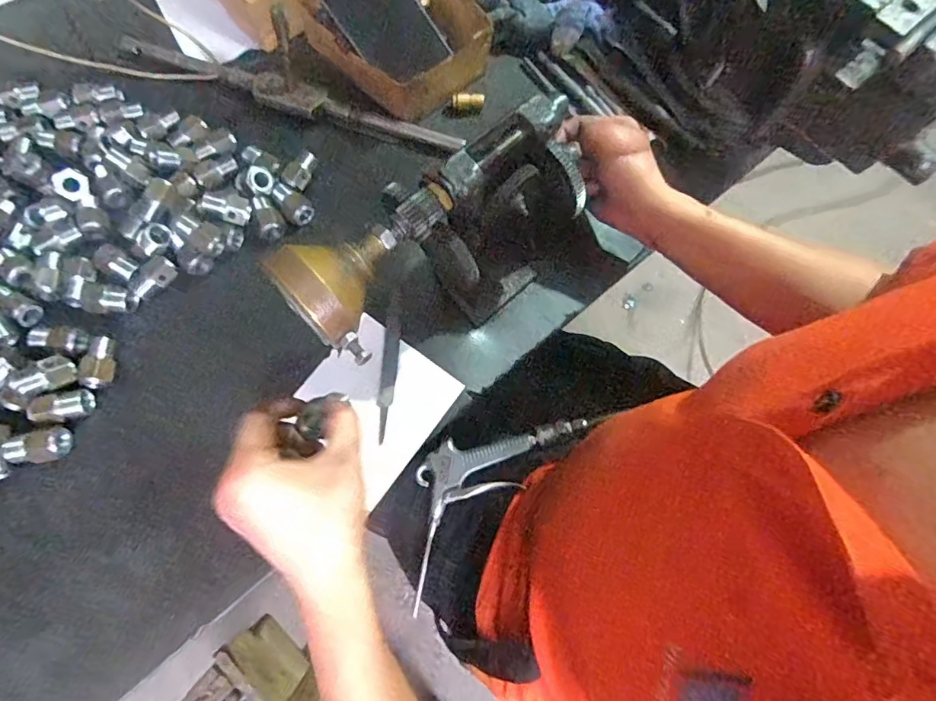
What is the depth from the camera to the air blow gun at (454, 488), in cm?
51.6
